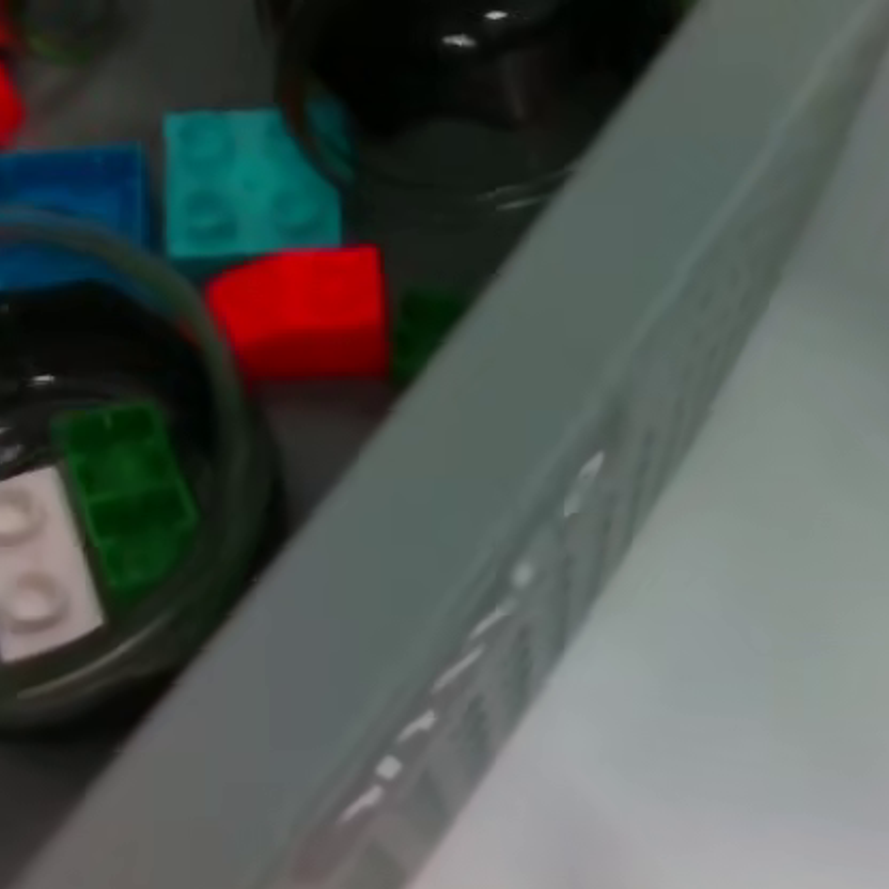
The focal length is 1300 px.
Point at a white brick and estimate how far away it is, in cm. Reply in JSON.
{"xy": [24, 560], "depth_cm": 21.3}
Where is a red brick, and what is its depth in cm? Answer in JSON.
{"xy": [302, 310], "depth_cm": 23.4}
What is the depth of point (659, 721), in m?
0.23
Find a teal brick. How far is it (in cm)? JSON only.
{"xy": [251, 191], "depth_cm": 25.1}
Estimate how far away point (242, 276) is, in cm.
23.9
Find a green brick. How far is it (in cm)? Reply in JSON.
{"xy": [127, 498], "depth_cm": 21.7}
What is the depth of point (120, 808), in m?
0.07
